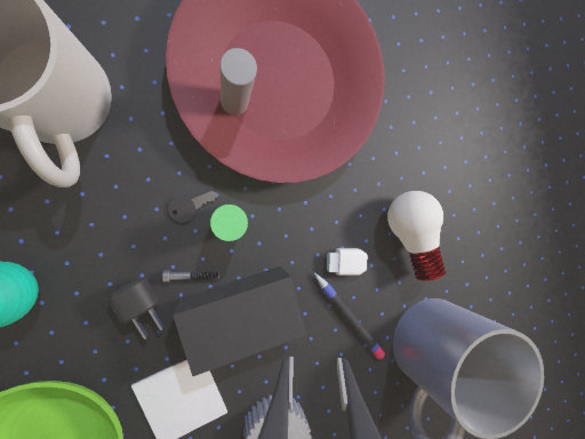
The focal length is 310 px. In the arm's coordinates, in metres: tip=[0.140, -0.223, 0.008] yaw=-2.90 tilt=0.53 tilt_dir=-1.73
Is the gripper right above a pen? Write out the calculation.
Pen: at (350, 318)
Spot straight below the gripper: (272, 289)
Error right in the picture ≈ 0.074 m
Error up in the picture ≈ -0.038 m
Picture right, in the arm's axes = (cos(yaw), sin(yaw)) = (cos(-2.90), sin(-2.90)) = (-0.971, -0.239)
Picture up, in the arm's axes = (-sin(yaw), cos(yaw)) = (0.239, -0.971)
Move = error right × picture right + error up × picture up = 0.074 × (-0.971, -0.239) + (-0.038) × (0.239, -0.971) = (-0.081, 0.019) m
Goal = tip + move = (0.140, -0.223) + (-0.081, 0.019) = (0.059, -0.204) m
Length of the move = √((-0.081)² + 0.019²) = 0.083 m
Lined up (within 0.02 m)? 0.083 ≥ 0.02, so no
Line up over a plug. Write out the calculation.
Plug: at (346, 262)
Spot straight below the gripper: (272, 289)
Error right in the picture ≈ 0.068 m
Error up in the picture ≈ 0.013 m
Picture right, in the arm's axes = (cos(yaw), sin(yaw)) = (cos(-2.90), sin(-2.90)) = (-0.971, -0.239)
Picture up, in the arm's axes = (-sin(yaw), cos(yaw)) = (0.239, -0.971)
Move = error right × picture right + error up × picture up = 0.068 × (-0.971, -0.239) + 0.013 × (0.239, -0.971) = (-0.063, -0.029) m
Goal = tip + move = (0.140, -0.223) + (-0.063, -0.029) = (0.077, -0.252) m
Length of the move = √((-0.063)² + (-0.029)²) = 0.069 m
Lined up before moving (within 0.02 m)? 0.069 ≥ 0.02, so no
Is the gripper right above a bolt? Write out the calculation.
Bolt: at (187, 276)
Spot straight below the gripper: (272, 289)
Error right in the picture ≈ -0.061 m
Error up in the picture ≈ 0.004 m
Picture right, in the arm's axes = (cos(yaw), sin(yaw)) = (cos(-2.90), sin(-2.90)) = (-0.971, -0.239)
Picture up, in the arm's axes = (-sin(yaw), cos(yaw)) = (0.239, -0.971)
Move = error right × picture right + error up × picture up = -0.061 × (-0.971, -0.239) + 0.004 × (0.239, -0.971) = (0.060, 0.011) m
Goal = tip + move = (0.140, -0.223) + (0.060, 0.011) = (0.200, -0.212) m
Length of the move = √(0.060² + 0.011²) = 0.061 m
Lined up (within 0.02 m)? 0.061 ≥ 0.02, so no
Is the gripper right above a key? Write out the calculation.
Key: at (189, 206)
Spot straight below the gripper: (272, 289)
Error right in the picture ≈ -0.061 m
Error up in the picture ≈ 0.058 m
Picture right, in the arm's axes = (cos(yaw), sin(yaw)) = (cos(-2.90), sin(-2.90)) = (-0.971, -0.239)
Picture up, in the arm's axes = (-sin(yaw), cos(yaw)) = (0.239, -0.971)
Move = error right × picture right + error up × picture up = -0.061 × (-0.971, -0.239) + 0.058 × (0.239, -0.971) = (0.073, -0.042) m
Goal = tip + move = (0.140, -0.223) + (0.073, -0.042) = (0.213, -0.265) m
Length of the move = √(0.073² + (-0.042)²) = 0.084 m
Lined up (within 0.02 m)? 0.084 ≥ 0.02, so no
